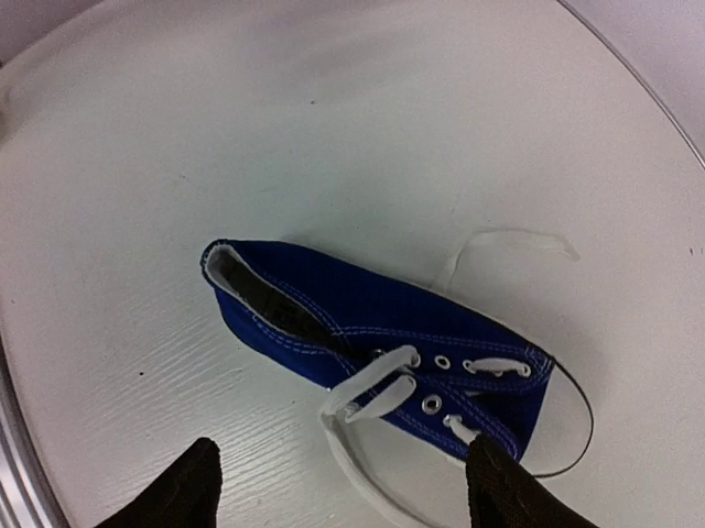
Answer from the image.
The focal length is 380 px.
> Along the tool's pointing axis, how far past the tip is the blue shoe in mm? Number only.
80
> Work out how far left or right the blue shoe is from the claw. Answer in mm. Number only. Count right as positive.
56
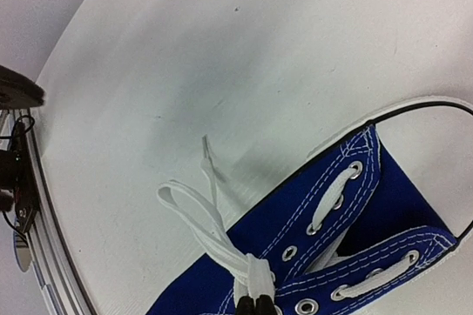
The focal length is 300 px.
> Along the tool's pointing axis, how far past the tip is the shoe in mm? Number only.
42
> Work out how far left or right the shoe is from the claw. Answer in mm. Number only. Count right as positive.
57
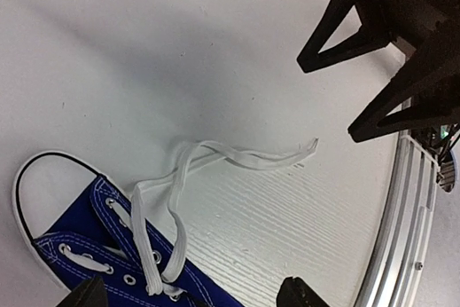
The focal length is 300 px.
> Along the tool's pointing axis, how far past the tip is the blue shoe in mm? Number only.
88
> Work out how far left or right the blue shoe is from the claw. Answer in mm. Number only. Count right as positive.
-81
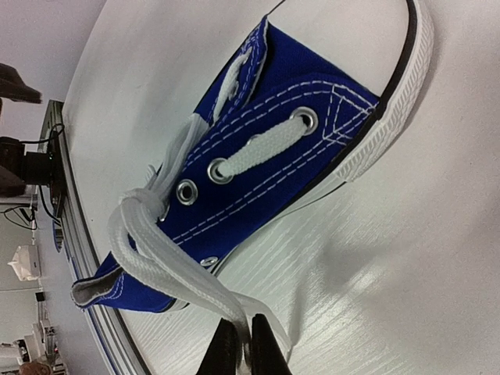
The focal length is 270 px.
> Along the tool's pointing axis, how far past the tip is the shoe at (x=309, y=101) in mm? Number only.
25
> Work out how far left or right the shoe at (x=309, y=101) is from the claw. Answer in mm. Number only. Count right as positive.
19
